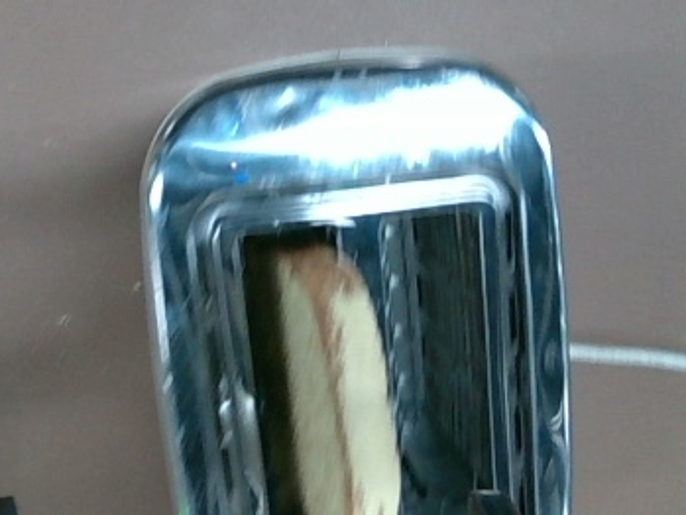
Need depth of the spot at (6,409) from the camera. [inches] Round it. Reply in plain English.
Close to 18 inches.
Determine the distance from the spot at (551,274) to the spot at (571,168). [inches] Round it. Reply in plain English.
About 8 inches apart.
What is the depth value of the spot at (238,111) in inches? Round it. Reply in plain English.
Its depth is about 10 inches.
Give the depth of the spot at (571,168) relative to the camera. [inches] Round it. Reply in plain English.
It's 18 inches away.
